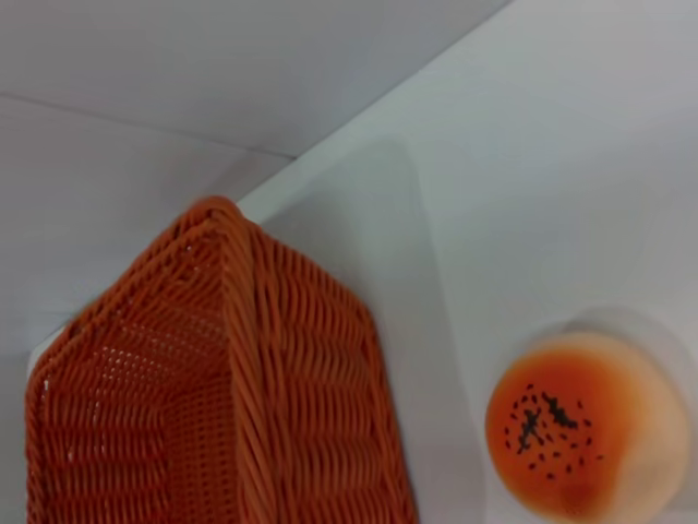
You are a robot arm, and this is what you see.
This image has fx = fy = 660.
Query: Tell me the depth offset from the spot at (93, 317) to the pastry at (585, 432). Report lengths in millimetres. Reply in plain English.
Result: Estimated -176 millimeters.
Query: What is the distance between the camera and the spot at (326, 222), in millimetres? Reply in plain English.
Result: 364 millimeters.
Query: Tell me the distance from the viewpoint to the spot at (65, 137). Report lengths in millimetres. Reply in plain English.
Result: Somewhere near 336 millimeters.
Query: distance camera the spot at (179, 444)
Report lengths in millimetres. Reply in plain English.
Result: About 446 millimeters from the camera.
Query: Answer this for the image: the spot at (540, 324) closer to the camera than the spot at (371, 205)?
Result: yes
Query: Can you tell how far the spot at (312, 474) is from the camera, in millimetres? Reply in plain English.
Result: I'd estimate 243 millimeters.
